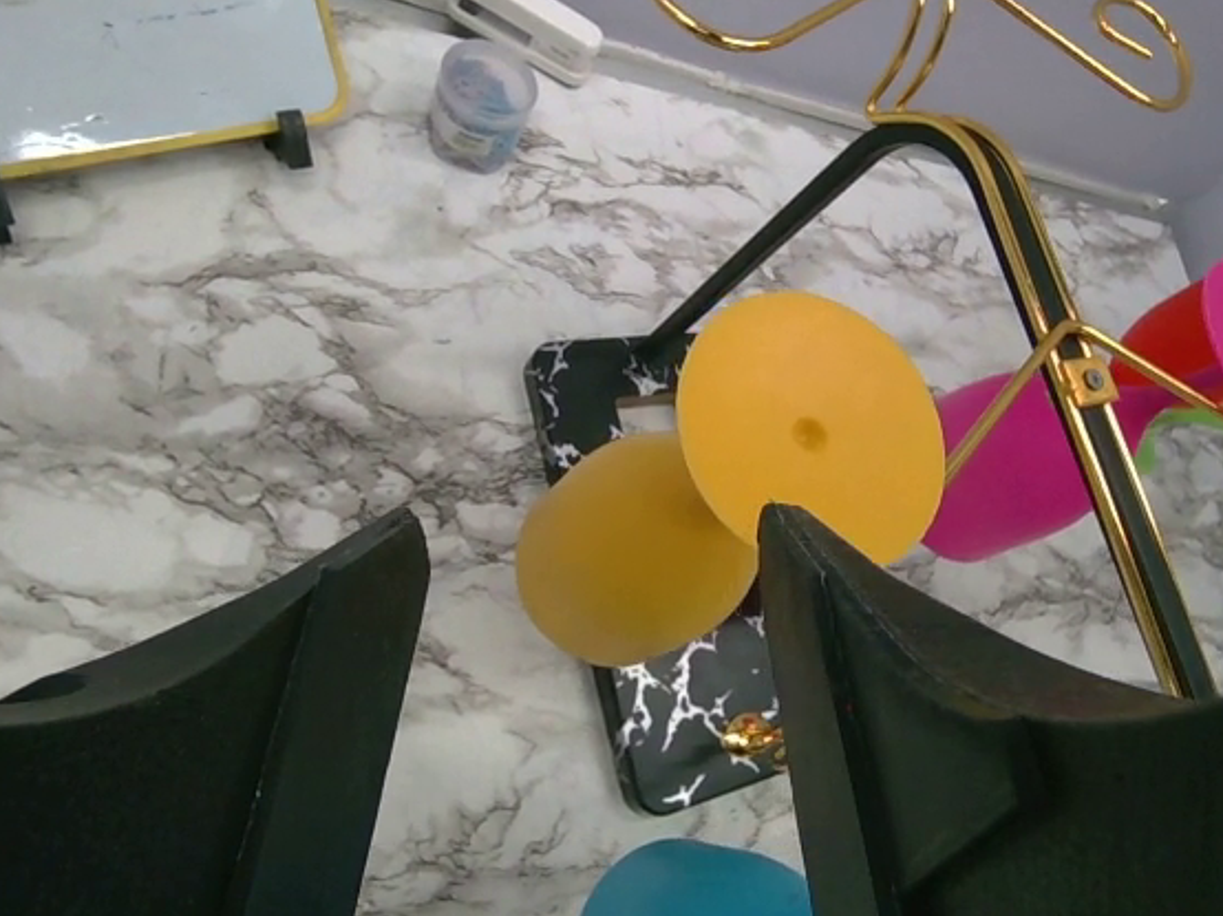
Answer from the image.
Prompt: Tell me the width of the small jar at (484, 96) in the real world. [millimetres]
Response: 55 mm

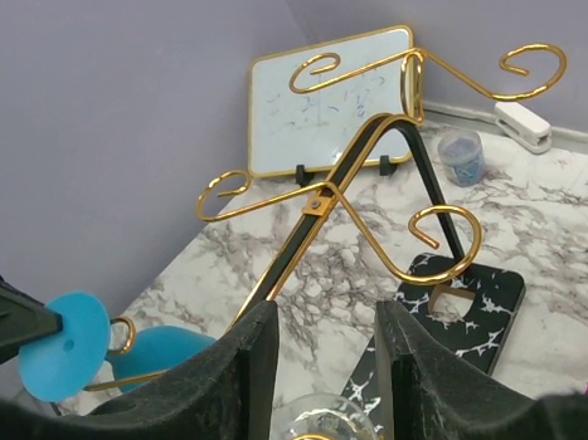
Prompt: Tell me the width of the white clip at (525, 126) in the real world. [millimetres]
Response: 43 mm

